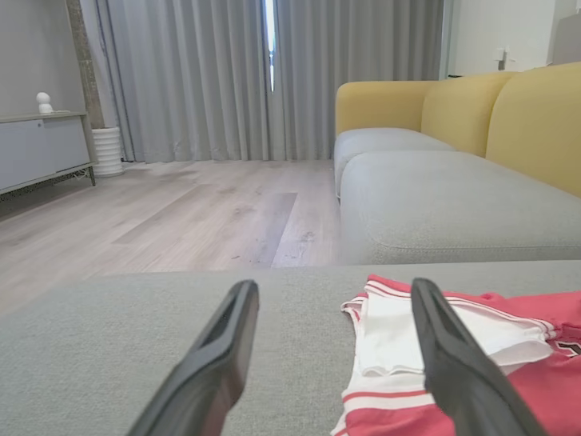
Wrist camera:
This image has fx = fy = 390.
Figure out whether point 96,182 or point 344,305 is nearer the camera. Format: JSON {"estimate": "point 344,305"}
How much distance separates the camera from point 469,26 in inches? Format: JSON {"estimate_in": 105.6}
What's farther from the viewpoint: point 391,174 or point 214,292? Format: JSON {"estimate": "point 391,174"}
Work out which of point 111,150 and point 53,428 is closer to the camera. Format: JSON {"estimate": "point 53,428"}
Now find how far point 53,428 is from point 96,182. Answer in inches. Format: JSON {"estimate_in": 121.7}
